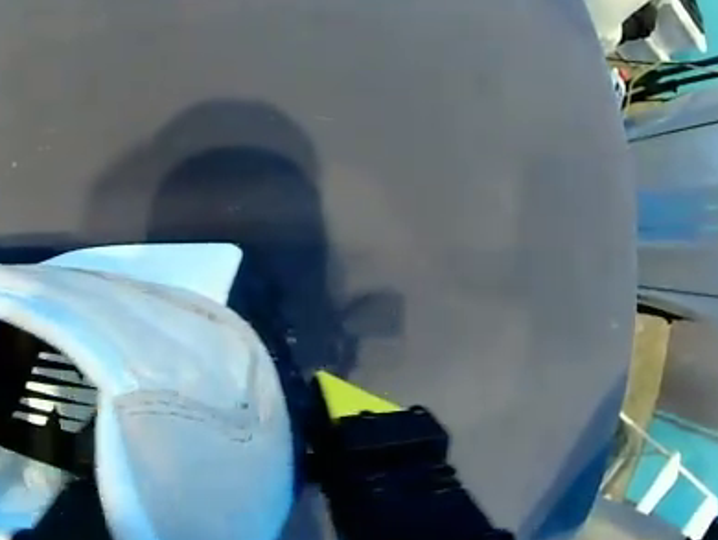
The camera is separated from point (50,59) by 11.0cm.
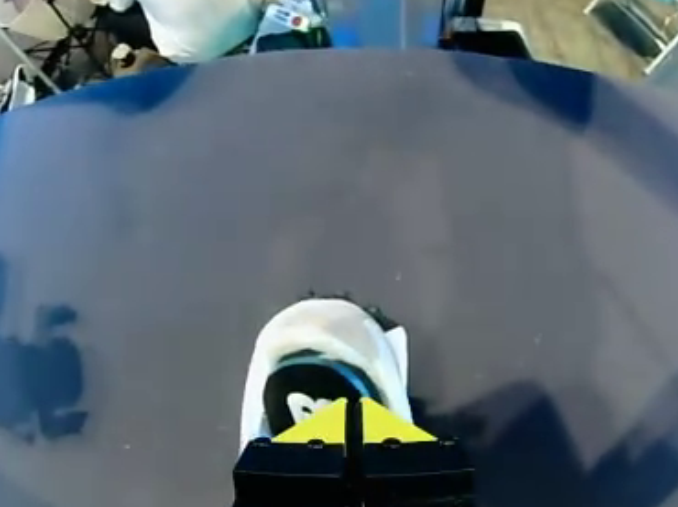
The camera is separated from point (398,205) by 29.9cm.
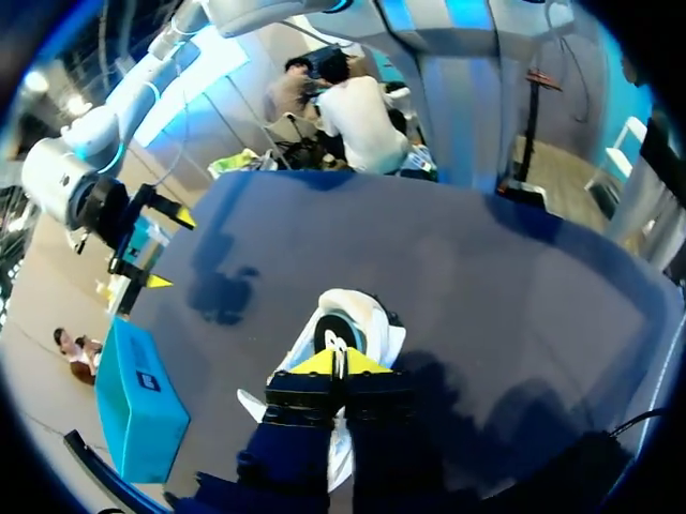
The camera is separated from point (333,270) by 36.5cm.
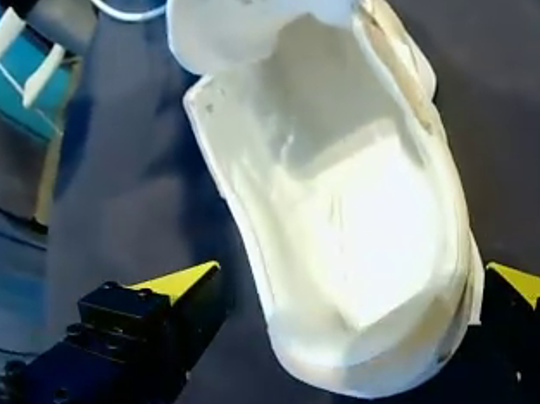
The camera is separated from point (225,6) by 11.2cm.
